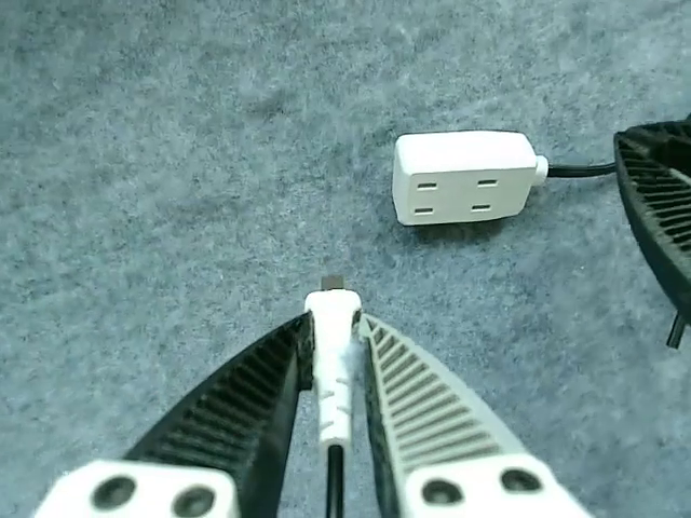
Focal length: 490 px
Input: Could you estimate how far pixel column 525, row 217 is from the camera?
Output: roughly 19.9 cm
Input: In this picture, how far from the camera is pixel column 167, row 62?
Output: roughly 19.7 cm
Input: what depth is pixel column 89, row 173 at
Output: roughly 19.9 cm
